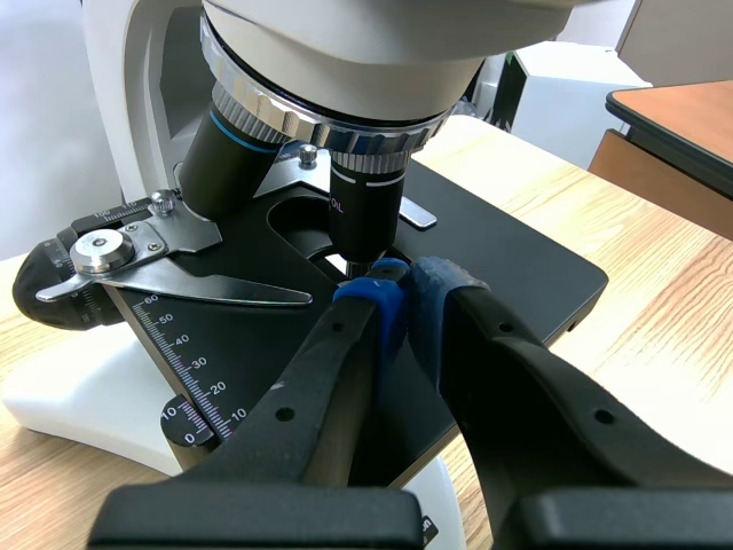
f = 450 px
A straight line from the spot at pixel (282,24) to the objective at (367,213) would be 0.06m long.
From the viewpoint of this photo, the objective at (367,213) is 0.13m away.
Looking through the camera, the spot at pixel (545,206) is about 0.54m away.
